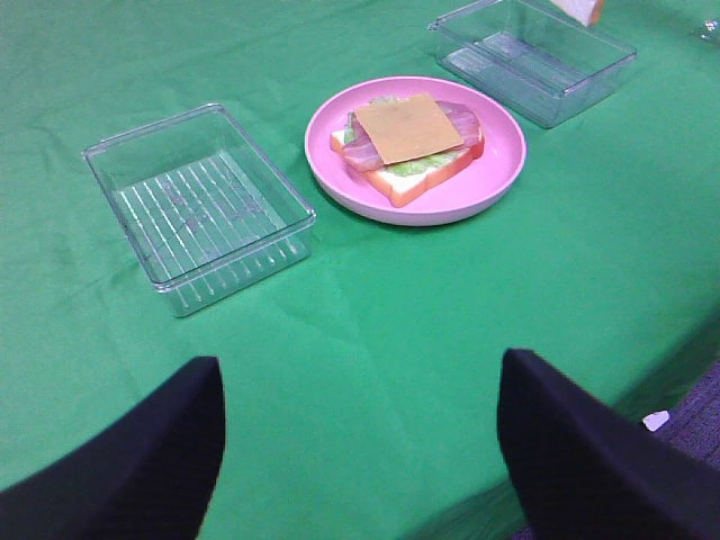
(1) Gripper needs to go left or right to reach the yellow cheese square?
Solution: Right
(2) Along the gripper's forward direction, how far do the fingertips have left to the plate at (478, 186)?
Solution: ~409 mm
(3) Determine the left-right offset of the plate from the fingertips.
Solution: Right 121 mm
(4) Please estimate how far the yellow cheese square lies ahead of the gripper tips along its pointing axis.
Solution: ~442 mm
